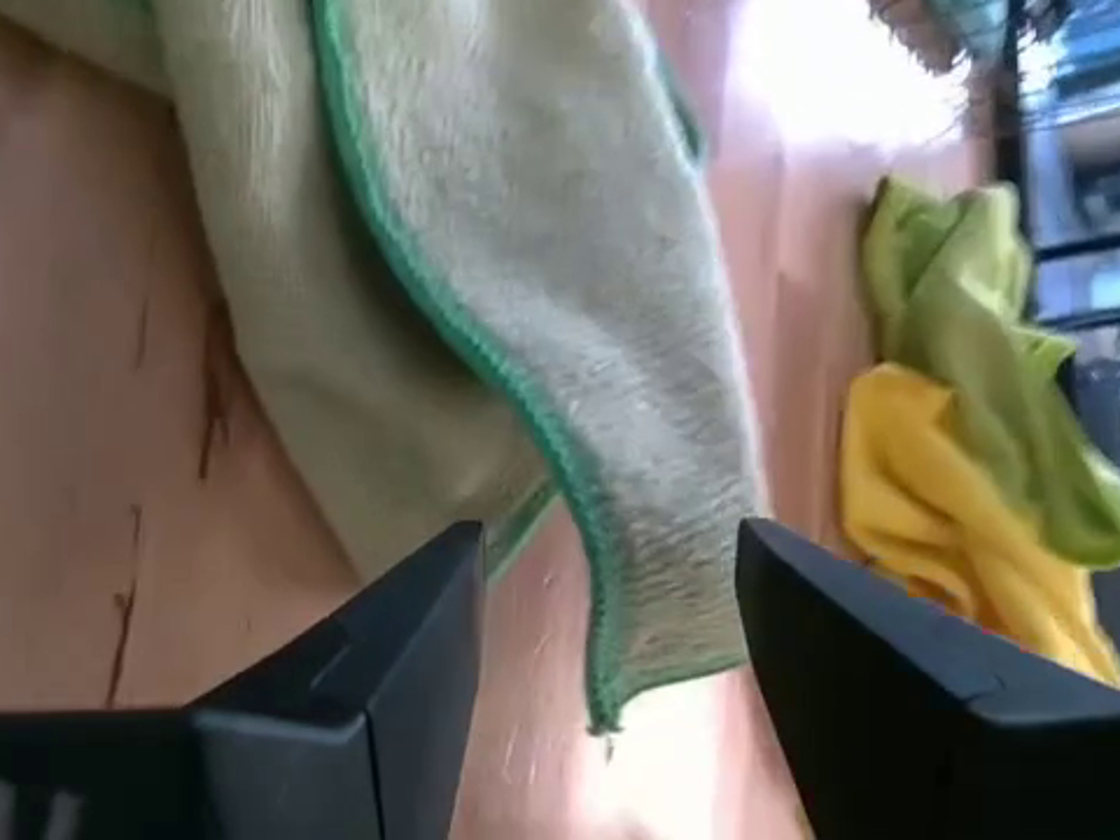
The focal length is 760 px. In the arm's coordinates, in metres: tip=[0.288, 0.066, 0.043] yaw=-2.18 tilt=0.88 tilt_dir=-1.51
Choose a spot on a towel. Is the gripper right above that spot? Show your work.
Towel: at (946, 267)
Going straight down, the gripper lands at: (394, 544)
Gap right in the picture: about 0.259 m
Gap up in the picture: about 0.117 m
Picture right, in the arm's axes = (cos(yaw), sin(yaw)) = (cos(-2.18), sin(-2.18)) = (-0.572, -0.820)
Picture up, in the arm's axes = (-sin(yaw), cos(yaw)) = (0.820, -0.572)
Move = gap right * picture right + gap up * picture up = 0.259 * (-0.572, -0.820) + 0.117 * (0.820, -0.572) = (-0.052, -0.279) m
New position = tip + move = (0.288, 0.066) + (-0.052, -0.279) = (0.236, -0.213) m
Distance to move = sqrt((-0.052)^2 + (-0.279)^2) = 0.284 m
Lined up (within 0.02 m)? 0.284 >= 0.02, so no
